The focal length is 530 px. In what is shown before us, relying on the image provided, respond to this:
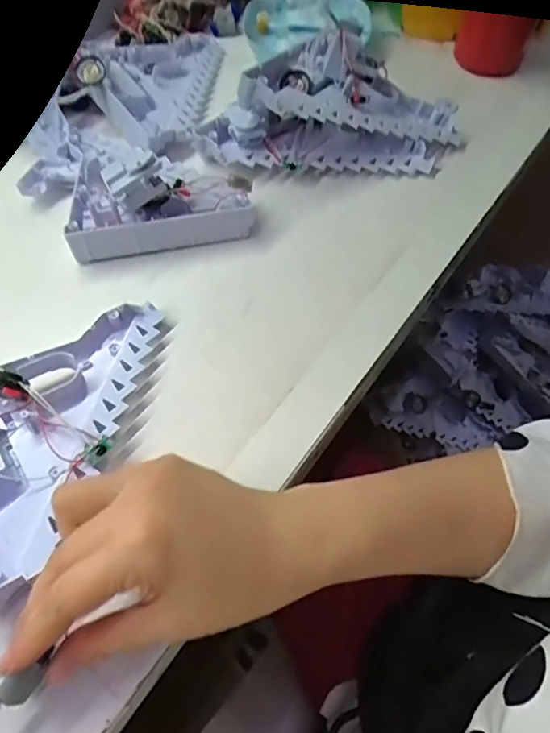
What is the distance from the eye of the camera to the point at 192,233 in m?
0.399

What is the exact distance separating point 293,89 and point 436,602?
40.1cm

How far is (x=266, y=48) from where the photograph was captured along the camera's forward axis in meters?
0.555

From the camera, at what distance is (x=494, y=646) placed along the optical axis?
0.329 meters

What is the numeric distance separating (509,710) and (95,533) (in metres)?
0.208

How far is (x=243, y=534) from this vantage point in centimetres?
23.5

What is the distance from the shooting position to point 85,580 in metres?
0.211

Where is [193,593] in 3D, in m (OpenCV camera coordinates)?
(-0.034, 0.093, 0.220)

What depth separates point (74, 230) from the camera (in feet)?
1.255

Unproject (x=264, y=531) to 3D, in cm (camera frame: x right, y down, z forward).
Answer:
(-0.5, 7.4, 24.1)

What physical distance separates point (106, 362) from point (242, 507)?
146 mm

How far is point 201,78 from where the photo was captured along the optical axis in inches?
20.84

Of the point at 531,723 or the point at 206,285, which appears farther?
the point at 206,285

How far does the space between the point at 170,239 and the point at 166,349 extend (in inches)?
3.65

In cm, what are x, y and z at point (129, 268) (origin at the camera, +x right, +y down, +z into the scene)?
(-10.7, -7.2, 39.4)

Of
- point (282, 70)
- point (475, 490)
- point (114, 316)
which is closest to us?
point (475, 490)

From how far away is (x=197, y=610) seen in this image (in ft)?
0.735

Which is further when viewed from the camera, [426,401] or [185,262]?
[426,401]

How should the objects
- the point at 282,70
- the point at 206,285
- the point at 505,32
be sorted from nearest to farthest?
the point at 206,285
the point at 282,70
the point at 505,32

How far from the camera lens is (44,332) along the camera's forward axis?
0.356 meters

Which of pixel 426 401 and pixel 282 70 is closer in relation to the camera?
pixel 282 70

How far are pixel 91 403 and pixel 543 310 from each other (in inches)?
23.48

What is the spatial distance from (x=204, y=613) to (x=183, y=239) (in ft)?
0.878
